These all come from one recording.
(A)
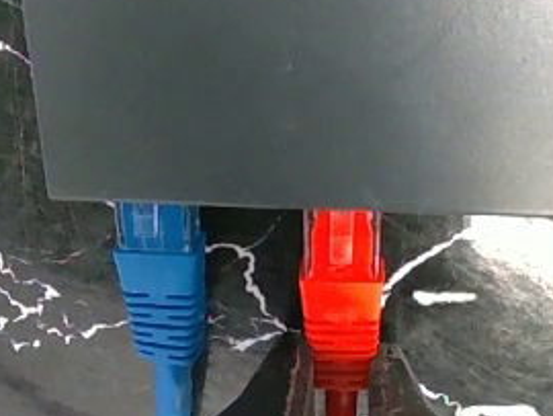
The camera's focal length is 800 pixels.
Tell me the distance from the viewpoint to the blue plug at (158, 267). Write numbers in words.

Thirteen centimetres.

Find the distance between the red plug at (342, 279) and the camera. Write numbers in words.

Thirteen centimetres.

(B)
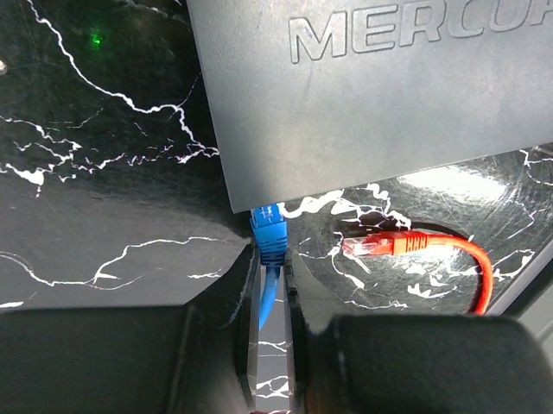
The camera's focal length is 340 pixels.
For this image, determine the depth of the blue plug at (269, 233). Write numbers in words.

Thirteen centimetres.

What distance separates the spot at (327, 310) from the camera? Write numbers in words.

Eight centimetres.

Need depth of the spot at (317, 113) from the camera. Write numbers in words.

Ten centimetres.

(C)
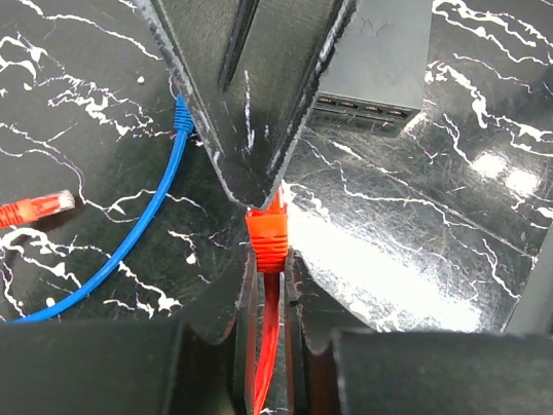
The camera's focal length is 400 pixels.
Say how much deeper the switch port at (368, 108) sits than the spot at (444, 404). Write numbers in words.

Twenty-three centimetres.

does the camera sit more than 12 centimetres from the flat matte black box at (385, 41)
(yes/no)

Yes.

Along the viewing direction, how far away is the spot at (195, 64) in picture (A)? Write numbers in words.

Eleven centimetres.

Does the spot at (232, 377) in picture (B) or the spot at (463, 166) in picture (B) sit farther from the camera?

The spot at (463, 166) in picture (B).

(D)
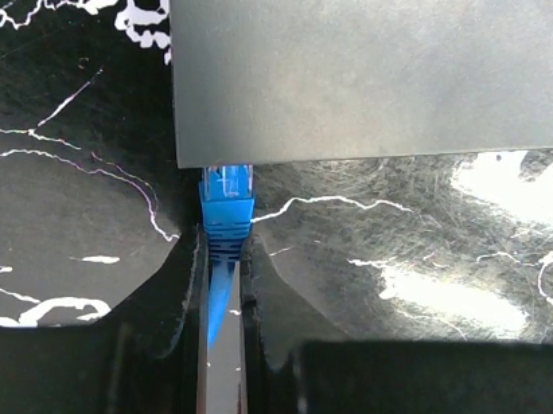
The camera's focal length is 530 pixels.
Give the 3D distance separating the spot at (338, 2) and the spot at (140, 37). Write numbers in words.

Five centimetres.

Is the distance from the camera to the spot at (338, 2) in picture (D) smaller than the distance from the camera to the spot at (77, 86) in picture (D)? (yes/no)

Yes.

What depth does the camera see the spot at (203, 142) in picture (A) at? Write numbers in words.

Eleven centimetres.

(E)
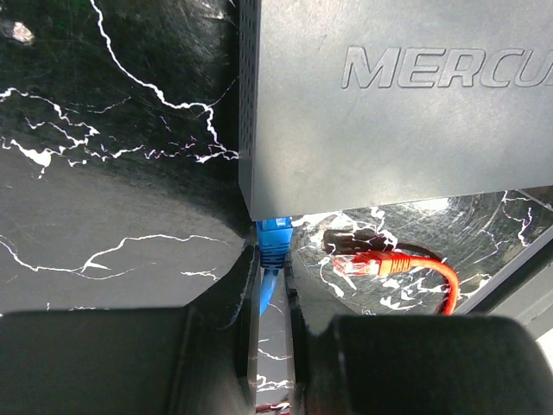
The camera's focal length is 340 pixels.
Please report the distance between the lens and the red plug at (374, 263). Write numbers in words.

Eighteen centimetres.

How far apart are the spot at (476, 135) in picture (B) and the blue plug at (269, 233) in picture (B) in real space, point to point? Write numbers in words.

Eight centimetres.

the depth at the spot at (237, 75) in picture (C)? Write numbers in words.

Ten centimetres.

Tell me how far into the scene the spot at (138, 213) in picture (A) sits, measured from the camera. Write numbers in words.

Thirteen centimetres.

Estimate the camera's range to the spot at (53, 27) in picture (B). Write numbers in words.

Ten centimetres.

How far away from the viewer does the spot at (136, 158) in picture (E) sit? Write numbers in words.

Twelve centimetres.

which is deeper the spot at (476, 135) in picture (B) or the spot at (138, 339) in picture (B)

The spot at (476, 135) in picture (B).

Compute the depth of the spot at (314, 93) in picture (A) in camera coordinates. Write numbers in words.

Eleven centimetres.

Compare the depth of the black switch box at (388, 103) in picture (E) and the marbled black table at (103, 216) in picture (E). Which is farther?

The marbled black table.

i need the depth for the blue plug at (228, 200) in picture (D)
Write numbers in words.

Thirteen centimetres.

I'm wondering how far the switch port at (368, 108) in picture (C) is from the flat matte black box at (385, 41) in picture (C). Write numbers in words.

Four centimetres.

